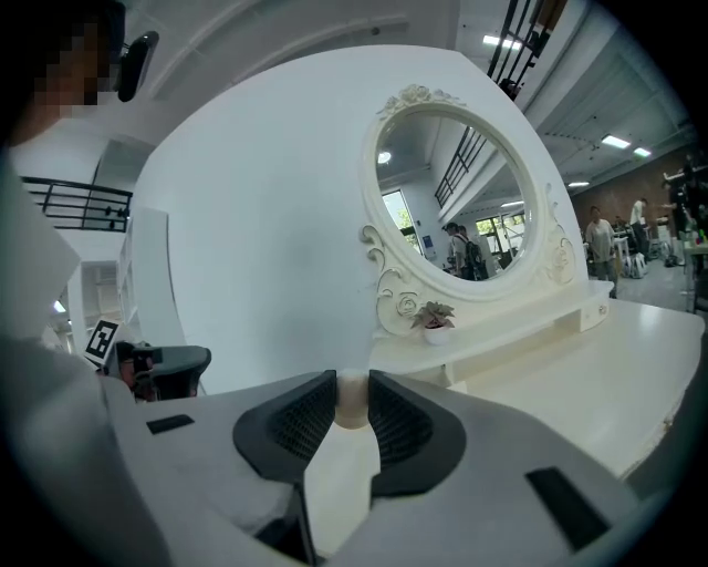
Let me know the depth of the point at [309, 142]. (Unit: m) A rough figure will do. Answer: 0.48 m
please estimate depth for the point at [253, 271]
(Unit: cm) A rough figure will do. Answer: 56 cm
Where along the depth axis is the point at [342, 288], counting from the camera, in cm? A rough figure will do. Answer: 50 cm
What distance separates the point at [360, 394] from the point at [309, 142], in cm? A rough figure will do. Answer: 72 cm
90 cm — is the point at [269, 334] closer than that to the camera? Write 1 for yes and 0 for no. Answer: 1
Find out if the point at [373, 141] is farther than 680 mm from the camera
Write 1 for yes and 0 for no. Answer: 0
